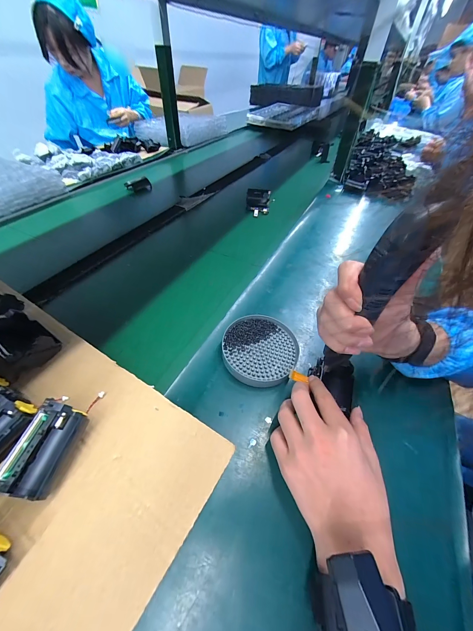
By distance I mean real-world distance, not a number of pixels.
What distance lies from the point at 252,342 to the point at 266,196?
53.9cm

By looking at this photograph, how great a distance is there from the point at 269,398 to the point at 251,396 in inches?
0.99

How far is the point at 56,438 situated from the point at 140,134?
1356mm

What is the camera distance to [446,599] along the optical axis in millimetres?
230

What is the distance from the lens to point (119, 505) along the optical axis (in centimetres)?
21.1

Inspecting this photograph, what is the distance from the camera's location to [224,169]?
1181 millimetres

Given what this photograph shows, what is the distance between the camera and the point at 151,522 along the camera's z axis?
204 mm

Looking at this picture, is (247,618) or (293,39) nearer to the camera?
(247,618)

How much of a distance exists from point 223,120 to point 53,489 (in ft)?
5.338

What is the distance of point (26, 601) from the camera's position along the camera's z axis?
6.87 inches

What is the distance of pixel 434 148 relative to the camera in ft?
3.191

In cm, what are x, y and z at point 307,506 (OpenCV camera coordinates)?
(6.5, 17.6, 23.0)

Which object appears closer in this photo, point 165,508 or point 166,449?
point 165,508

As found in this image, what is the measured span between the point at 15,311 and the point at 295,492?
1.230ft

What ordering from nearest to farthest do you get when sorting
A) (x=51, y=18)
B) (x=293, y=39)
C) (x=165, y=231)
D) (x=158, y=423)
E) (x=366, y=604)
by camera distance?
(x=366, y=604) → (x=158, y=423) → (x=165, y=231) → (x=51, y=18) → (x=293, y=39)

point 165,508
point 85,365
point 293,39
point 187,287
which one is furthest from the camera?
point 293,39

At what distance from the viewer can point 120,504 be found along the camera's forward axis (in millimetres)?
212

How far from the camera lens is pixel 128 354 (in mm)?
385

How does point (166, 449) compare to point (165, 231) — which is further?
point (165, 231)

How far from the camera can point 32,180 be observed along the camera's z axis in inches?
25.46

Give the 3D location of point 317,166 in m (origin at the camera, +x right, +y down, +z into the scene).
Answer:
(0.332, -0.608, 0.980)

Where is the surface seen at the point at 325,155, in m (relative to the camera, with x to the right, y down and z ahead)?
(0.371, -0.664, 0.998)
